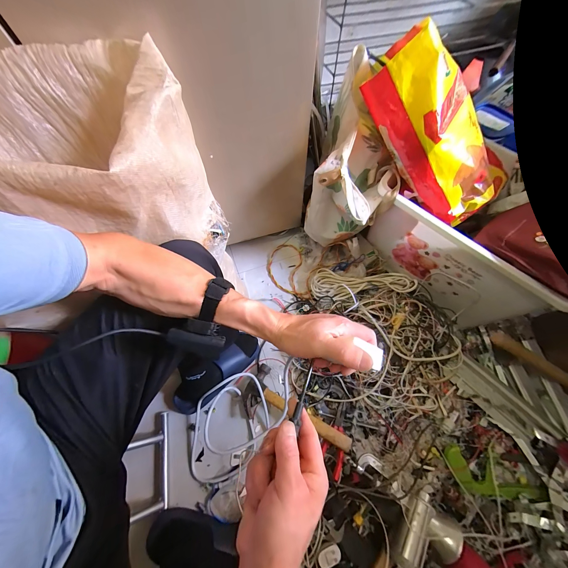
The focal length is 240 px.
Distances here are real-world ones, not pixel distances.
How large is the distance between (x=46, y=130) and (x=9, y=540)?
506mm

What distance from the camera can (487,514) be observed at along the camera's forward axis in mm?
549

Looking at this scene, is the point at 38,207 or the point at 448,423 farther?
the point at 448,423

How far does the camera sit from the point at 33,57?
33.5cm

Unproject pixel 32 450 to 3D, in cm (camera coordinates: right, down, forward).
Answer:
(-23.6, 15.6, 22.5)

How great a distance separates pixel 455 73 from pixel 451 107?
69 millimetres

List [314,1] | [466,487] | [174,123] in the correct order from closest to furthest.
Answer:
[174,123] < [314,1] < [466,487]

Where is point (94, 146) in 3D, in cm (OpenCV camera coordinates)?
(-33.3, -24.1, 42.1)

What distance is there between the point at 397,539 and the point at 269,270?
77.8cm

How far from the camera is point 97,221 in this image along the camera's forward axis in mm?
334

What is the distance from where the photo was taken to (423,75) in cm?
45.8

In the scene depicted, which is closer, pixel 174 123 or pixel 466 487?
pixel 174 123

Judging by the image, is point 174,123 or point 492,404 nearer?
point 174,123

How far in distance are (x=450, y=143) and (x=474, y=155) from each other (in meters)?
0.086

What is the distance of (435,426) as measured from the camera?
65.0 centimetres

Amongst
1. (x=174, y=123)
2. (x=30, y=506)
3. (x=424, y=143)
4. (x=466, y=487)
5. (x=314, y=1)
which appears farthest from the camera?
(x=466, y=487)

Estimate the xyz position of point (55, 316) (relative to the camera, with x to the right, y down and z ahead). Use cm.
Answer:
(-38.7, 5.5, 40.6)

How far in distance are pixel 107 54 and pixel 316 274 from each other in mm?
715

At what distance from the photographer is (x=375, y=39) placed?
117.8 cm

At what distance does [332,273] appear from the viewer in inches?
33.63

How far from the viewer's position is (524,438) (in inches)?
23.28

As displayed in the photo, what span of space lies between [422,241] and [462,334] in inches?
13.42

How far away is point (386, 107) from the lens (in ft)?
1.653
